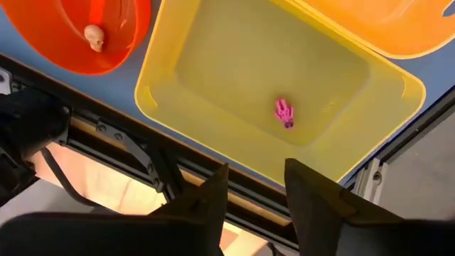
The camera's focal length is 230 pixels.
Suppose a toy car drives from the cream skull straight to the photo's left side. Does it have to cross the middle of the photo? no
Which half of the picture would contain the cream skull, right or left, after a flip that keeps the top and bottom edges where they are? right
If the image were mistakenly rotated 180 degrees, which side of centre would the orange bowl located at (50, 21) land on, right or left? right
